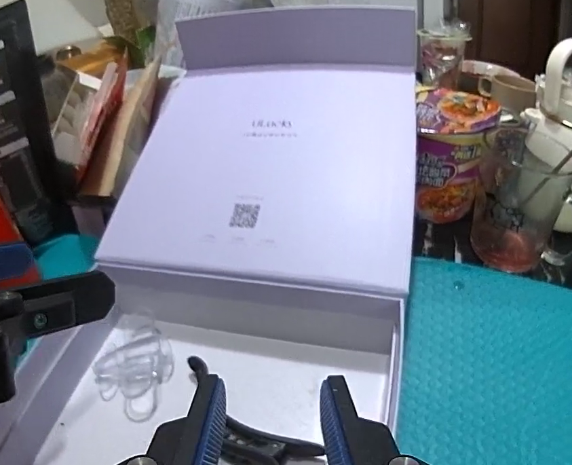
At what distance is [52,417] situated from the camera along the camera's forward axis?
234 millimetres

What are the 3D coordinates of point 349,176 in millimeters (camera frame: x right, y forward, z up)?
(43, 284, 39)

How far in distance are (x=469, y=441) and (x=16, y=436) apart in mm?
281

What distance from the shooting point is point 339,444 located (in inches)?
3.35

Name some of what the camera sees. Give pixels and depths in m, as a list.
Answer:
- black clip (261, 445): 0.203 m

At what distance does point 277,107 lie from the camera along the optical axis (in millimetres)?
336

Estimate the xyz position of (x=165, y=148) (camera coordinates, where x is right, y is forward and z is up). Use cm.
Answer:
(-10.0, 33.6, 7.2)

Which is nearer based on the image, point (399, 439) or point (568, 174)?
point (399, 439)

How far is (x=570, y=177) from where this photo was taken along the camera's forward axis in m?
0.27

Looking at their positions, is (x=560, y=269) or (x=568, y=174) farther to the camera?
(x=560, y=269)

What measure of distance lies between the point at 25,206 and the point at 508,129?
0.47 m

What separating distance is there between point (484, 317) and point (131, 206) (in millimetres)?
278

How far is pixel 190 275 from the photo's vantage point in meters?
0.27

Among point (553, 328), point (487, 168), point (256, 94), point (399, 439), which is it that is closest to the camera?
point (399, 439)

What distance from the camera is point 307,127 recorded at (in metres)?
0.32

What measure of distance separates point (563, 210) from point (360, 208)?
0.24 m

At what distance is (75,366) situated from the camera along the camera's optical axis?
0.26 meters

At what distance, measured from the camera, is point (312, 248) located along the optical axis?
26.0 centimetres
